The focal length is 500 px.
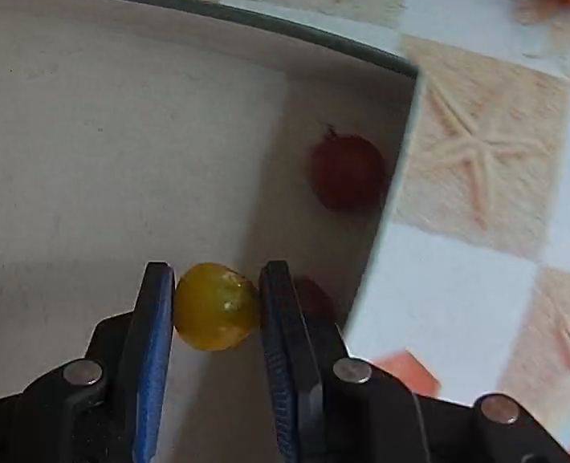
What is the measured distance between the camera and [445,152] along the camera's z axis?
157 millimetres

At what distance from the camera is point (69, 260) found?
17.1 cm

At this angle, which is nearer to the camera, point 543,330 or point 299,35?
point 299,35

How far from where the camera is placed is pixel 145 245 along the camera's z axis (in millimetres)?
167

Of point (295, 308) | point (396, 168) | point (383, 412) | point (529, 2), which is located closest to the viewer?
point (383, 412)

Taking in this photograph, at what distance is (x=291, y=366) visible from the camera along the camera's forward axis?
8.4cm

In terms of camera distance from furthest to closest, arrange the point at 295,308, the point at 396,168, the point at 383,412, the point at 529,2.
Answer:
the point at 529,2, the point at 396,168, the point at 295,308, the point at 383,412

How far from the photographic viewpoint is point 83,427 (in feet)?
0.232

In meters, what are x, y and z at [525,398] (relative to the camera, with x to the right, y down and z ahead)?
(0.085, 0.061, 0.153)

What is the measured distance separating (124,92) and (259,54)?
0.178 ft

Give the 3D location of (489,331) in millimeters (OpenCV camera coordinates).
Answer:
(69, 35, 155)

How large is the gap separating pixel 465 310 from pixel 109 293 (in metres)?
0.123

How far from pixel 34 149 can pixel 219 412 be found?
0.122 meters

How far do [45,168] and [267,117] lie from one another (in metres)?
0.088

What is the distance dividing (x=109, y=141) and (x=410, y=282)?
0.116 meters

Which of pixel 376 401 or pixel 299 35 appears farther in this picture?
pixel 299 35

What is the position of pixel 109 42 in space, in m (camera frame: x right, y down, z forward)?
(-0.066, -0.071, 0.169)

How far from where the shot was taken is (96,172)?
17.0 cm

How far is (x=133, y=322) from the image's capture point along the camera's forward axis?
3.69 inches

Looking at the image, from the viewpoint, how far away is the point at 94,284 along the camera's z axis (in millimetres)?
170

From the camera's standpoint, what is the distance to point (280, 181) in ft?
0.529

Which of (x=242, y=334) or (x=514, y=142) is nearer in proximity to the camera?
(x=242, y=334)

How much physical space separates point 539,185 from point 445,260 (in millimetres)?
41
